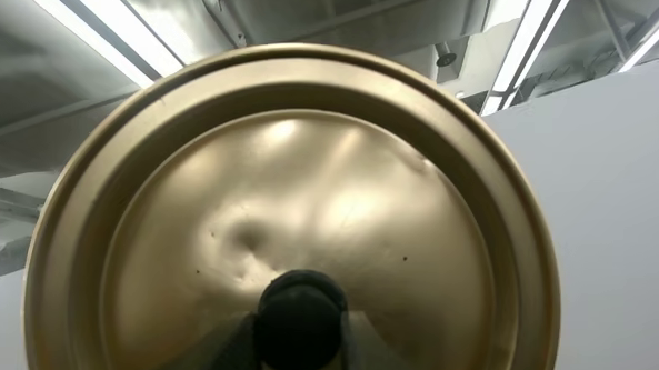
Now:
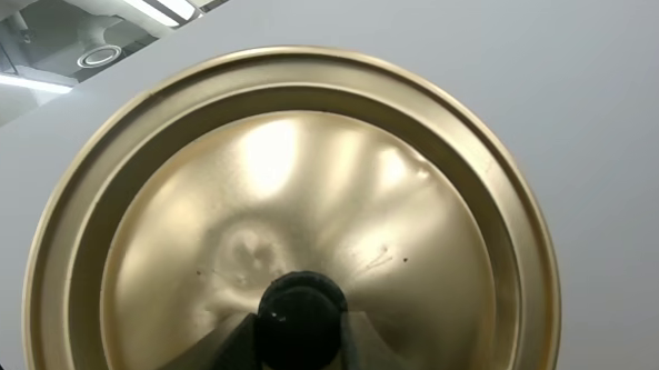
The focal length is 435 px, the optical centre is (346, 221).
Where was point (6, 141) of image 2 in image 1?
hidden
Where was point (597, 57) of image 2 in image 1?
[649, 261]
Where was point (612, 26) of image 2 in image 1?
out of view
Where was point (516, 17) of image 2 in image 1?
[569, 215]
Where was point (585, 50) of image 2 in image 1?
[636, 253]
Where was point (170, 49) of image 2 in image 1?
hidden
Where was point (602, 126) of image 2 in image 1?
[658, 328]
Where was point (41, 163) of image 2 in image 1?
hidden
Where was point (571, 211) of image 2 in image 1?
out of view
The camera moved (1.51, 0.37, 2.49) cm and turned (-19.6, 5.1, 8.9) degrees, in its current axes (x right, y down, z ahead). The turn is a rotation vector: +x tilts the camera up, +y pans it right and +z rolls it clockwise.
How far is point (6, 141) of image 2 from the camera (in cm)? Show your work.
In image 1: hidden, so can't triangulate
Depth by eye ≈ 44.4 cm
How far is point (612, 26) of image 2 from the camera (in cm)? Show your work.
In image 1: out of view, so can't triangulate
Depth by eye ≈ 39.8 cm
